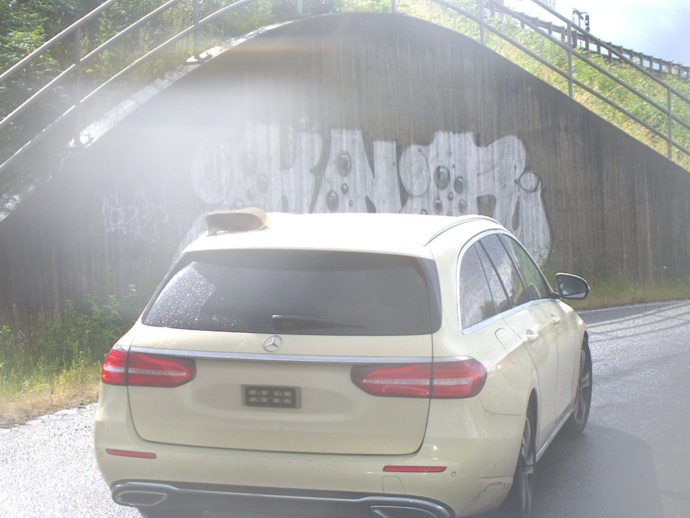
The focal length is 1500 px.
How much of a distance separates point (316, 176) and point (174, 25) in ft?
8.22

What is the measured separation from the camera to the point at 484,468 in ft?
19.0

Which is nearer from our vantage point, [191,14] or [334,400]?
[334,400]

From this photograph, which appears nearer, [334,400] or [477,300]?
[334,400]

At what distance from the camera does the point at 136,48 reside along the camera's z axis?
17403mm

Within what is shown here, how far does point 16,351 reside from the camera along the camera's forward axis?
43.1 feet

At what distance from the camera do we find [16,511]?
7.55 metres

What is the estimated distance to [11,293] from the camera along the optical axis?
534 inches

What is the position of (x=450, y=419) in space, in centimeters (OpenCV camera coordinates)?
(41, 62, 581)

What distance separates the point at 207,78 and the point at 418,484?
433 inches

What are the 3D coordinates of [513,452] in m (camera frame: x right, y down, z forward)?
(0.69, 0.78, 6.09)

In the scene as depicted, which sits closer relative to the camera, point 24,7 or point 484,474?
point 484,474

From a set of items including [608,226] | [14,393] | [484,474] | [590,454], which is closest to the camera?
[484,474]

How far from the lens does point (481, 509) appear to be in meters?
5.88

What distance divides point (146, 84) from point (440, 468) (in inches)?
432

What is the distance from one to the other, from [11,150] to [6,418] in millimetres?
5637

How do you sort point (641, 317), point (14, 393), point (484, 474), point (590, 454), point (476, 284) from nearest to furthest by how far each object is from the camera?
1. point (484, 474)
2. point (476, 284)
3. point (590, 454)
4. point (14, 393)
5. point (641, 317)

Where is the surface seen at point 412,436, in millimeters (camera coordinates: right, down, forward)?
(259, 679, 5792)

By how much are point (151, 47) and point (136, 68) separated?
727 mm

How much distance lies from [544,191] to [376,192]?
3353mm

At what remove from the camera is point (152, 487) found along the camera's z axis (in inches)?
235

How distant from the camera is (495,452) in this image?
585 centimetres

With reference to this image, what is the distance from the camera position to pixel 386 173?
18.7m
